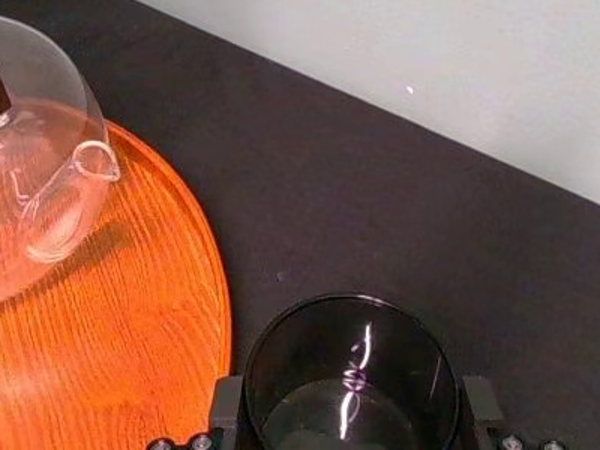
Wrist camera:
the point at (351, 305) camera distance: 193mm.
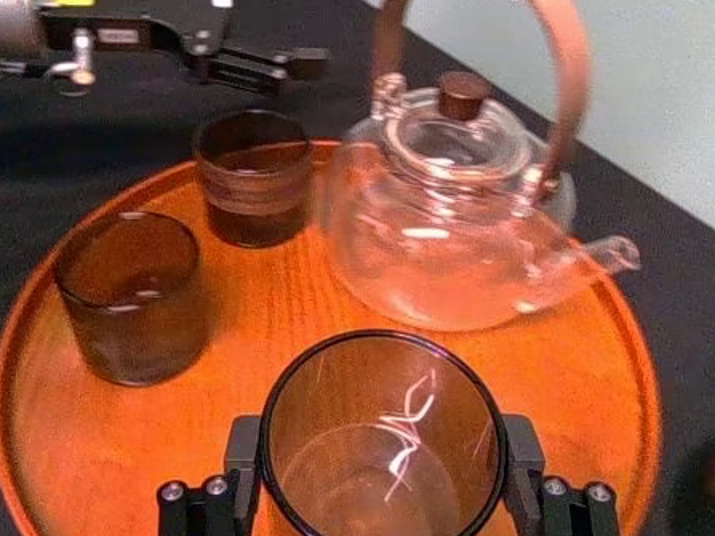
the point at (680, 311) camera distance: 380mm.
